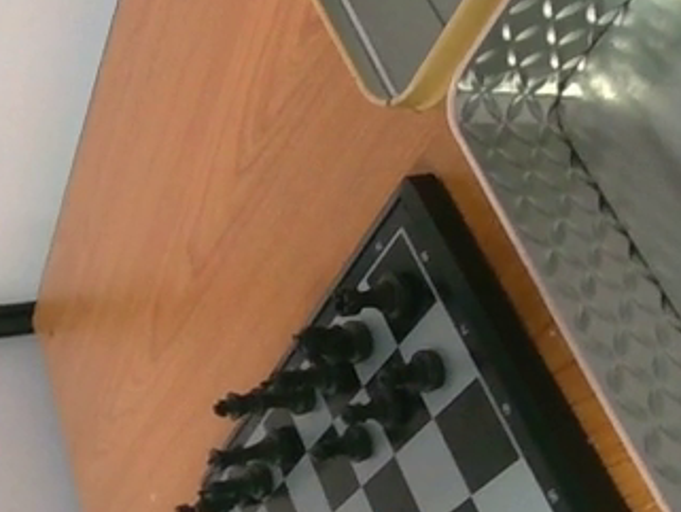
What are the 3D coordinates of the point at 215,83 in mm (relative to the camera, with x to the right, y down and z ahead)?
(-70, -95, 473)

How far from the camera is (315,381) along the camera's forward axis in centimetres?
35.0

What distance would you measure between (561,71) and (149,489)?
1.624ft

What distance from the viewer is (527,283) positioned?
283 millimetres

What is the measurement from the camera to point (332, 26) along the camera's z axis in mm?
266

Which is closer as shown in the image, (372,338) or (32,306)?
(372,338)

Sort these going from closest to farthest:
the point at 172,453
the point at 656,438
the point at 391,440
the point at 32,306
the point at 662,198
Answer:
the point at 656,438 < the point at 662,198 < the point at 391,440 < the point at 172,453 < the point at 32,306

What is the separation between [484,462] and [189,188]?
29.3cm

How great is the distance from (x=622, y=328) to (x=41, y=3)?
1.733ft

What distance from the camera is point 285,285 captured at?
1.391ft

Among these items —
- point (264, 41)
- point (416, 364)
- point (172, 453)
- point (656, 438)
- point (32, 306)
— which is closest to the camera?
point (656, 438)

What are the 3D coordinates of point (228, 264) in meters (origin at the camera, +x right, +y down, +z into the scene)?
(-0.064, 0.006, 0.477)

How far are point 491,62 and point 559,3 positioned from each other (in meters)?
0.023

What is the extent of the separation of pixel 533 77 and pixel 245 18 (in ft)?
0.749

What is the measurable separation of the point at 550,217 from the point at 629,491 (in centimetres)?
9.1

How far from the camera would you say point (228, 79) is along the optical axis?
1.499ft

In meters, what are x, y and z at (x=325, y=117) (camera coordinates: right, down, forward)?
(-0.007, -0.062, 0.381)

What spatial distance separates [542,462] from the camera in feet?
0.857

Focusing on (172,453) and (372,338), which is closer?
(372,338)

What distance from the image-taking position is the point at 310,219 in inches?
15.69

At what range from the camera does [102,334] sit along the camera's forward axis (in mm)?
692

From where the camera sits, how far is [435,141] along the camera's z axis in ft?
1.042

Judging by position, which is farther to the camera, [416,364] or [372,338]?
[372,338]
